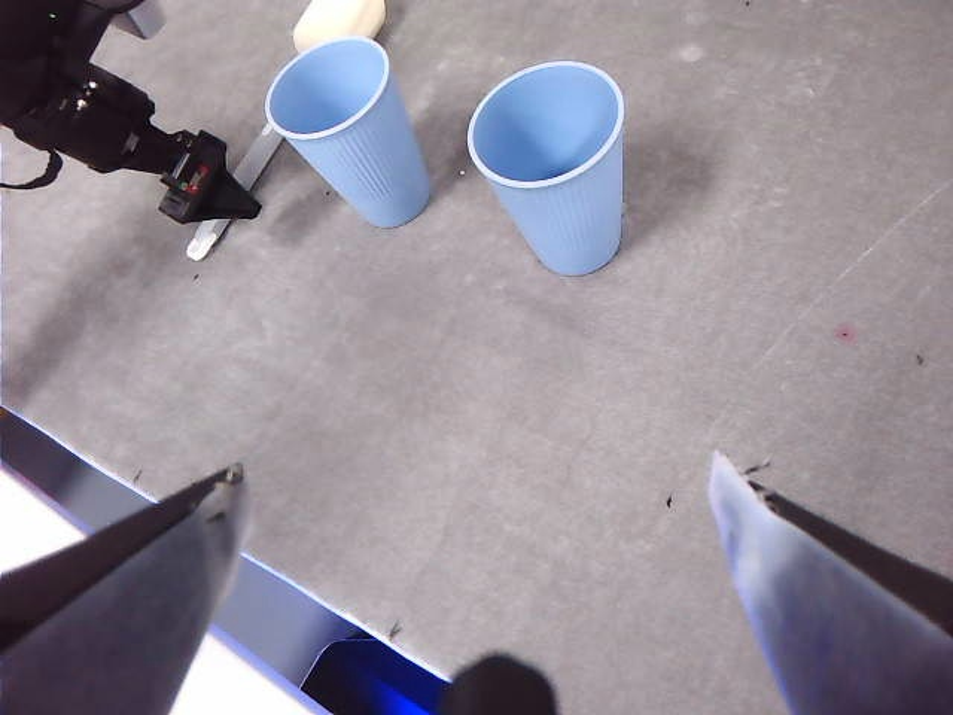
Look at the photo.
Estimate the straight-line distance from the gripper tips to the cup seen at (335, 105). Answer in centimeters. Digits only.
38.4
